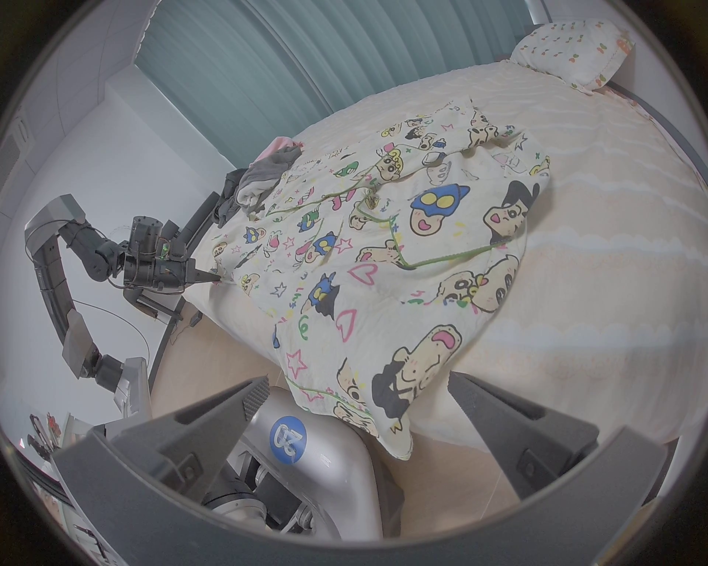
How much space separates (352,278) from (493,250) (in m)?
0.108

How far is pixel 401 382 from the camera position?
92 mm

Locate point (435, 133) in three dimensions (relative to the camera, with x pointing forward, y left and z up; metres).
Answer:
(0.223, -0.120, 0.220)

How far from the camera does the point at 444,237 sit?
0.451 ft

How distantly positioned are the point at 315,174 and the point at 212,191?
2.623 meters

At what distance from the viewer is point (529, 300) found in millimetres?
98

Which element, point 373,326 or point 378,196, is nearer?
point 373,326

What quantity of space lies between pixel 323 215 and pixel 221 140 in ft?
8.907

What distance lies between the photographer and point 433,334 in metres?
0.104

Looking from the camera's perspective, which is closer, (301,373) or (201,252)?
(301,373)

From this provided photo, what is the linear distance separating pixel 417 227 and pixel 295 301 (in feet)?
0.461

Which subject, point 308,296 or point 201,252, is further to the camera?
point 201,252

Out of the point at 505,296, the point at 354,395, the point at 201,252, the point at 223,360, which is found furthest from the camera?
the point at 223,360

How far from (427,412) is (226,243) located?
0.473m

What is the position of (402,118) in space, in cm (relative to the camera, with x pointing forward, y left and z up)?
(36.4, -11.7, 39.9)

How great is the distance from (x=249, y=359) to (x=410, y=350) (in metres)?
1.042

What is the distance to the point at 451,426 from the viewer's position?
0.330 feet

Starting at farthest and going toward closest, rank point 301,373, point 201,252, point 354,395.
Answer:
point 201,252 > point 301,373 > point 354,395

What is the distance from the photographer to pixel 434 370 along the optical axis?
0.092m

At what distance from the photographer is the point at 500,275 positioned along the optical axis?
106 millimetres

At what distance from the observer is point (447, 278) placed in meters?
0.129

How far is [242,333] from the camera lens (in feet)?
0.905

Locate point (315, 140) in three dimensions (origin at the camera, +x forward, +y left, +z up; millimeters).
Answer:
(716, 171, 634)
